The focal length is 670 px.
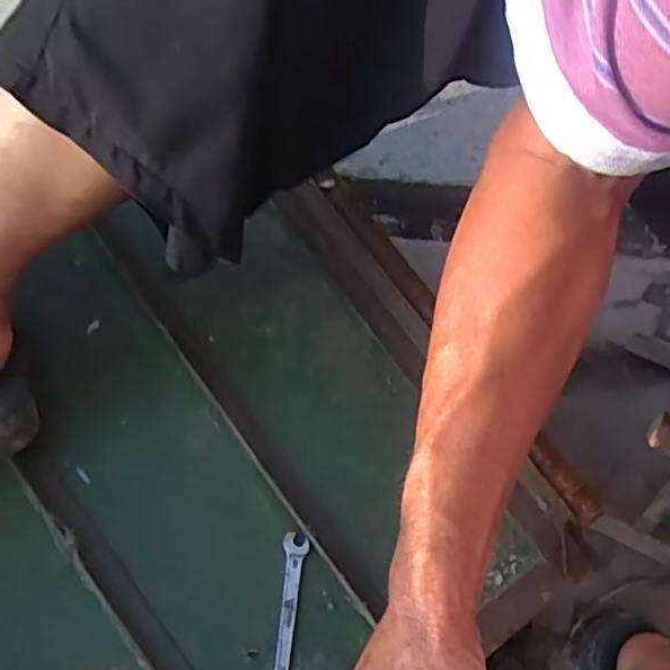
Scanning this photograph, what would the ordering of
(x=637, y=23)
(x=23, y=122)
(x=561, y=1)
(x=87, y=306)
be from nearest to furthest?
(x=637, y=23)
(x=561, y=1)
(x=23, y=122)
(x=87, y=306)

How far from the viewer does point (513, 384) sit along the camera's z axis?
0.316 metres

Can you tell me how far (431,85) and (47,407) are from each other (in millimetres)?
316

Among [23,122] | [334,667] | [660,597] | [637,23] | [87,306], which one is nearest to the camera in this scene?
[637,23]

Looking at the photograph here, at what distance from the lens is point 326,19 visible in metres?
0.358

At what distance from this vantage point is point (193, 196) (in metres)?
0.368

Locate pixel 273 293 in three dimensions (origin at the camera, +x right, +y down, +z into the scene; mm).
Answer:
(-45, -28, 540)

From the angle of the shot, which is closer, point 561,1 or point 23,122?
point 561,1

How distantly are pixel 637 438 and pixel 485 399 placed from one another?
0.555 m

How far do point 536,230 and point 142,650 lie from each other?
32.7 cm

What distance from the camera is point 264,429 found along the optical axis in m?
0.465

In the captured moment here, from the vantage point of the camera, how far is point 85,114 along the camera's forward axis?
355 mm

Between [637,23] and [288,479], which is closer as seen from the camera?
[637,23]

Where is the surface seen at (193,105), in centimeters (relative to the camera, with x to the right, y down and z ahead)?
(-6.4, -10.4, 34.6)

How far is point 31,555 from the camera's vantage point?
0.414 metres

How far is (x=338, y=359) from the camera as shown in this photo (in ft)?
1.689

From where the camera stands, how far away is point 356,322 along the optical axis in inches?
20.96

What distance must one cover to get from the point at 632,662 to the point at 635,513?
18.2cm

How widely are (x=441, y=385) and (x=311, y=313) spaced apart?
23.0 centimetres

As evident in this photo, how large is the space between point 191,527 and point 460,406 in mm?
222

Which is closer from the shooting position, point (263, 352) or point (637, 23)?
point (637, 23)

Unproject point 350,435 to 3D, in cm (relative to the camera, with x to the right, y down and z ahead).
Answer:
(1.2, 7.6, 48.1)

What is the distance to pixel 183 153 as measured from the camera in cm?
35.6
